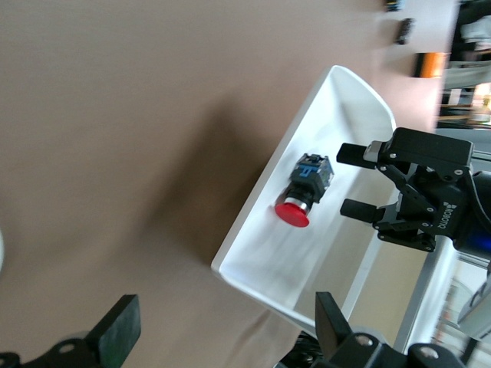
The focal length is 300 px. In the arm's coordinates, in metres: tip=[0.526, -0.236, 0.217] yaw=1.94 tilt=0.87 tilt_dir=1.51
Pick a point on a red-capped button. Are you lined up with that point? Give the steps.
Red-capped button: at (288, 212)
Spot straight below the gripper: (77, 190)
Error right in the image ≈ 0.143 m
Error up in the image ≈ -0.026 m
Image right, in the arm's axes = (cos(yaw), sin(yaw)) = (cos(1.94), sin(1.94)) = (-0.361, 0.933)
Image up, in the arm's axes = (-sin(yaw), cos(yaw)) = (-0.933, -0.361)
Move = error right * image right + error up * image up = 0.143 * (-0.361, 0.933) + (-0.026) * (-0.933, -0.361) = (-0.027, 0.143) m
Goal = tip + move = (0.526, -0.236) + (-0.027, 0.143) = (0.499, -0.093) m
Length of the move = sqrt((-0.027)^2 + 0.143^2) = 0.146 m
Lined up (within 0.02 m)? 0.146 >= 0.02, so no
